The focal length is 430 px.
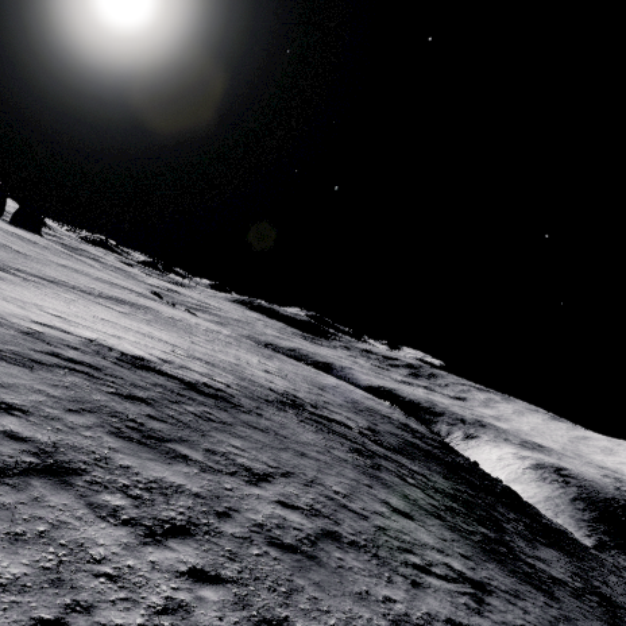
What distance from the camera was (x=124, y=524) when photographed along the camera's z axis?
6.57 meters

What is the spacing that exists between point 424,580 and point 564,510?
82989 millimetres

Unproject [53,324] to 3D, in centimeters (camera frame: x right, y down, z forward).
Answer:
(-1004, 49, 1631)

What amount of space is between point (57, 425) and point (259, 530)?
4495mm

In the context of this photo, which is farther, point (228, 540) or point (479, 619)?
point (479, 619)

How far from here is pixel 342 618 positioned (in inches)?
278

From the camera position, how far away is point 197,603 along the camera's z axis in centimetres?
569

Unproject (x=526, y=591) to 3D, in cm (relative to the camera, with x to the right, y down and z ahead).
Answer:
(673, 884, 1418)

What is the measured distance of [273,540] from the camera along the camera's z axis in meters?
8.29

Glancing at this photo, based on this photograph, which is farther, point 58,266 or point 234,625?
point 58,266

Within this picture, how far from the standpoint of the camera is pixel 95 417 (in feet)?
31.8

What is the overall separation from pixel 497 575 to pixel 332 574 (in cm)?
851

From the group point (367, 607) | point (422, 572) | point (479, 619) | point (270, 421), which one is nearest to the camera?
point (367, 607)

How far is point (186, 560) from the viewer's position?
6447mm

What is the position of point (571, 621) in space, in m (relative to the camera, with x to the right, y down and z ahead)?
(7.96, 9.57, 13.96)

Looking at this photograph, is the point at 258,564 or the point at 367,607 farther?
the point at 367,607

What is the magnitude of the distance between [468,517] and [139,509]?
54.2 ft

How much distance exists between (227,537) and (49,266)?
1519 inches

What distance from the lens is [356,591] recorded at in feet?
26.7

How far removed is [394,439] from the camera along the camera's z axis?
27.0 m

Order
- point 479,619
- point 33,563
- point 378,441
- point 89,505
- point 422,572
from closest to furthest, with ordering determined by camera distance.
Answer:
1. point 33,563
2. point 89,505
3. point 479,619
4. point 422,572
5. point 378,441

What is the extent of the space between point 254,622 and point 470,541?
12.6 m

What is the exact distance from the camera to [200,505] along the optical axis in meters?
8.21
